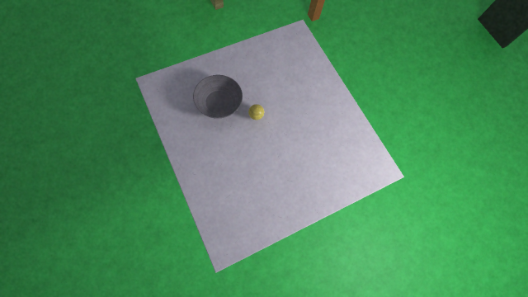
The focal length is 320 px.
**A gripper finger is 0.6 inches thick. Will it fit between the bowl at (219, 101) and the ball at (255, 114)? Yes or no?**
yes

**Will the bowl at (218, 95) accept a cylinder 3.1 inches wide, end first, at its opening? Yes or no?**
yes

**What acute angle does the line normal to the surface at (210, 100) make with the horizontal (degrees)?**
89

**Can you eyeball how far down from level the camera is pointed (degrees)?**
69

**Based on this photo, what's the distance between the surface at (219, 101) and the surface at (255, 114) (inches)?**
6.2

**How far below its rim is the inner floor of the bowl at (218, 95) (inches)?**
1.8

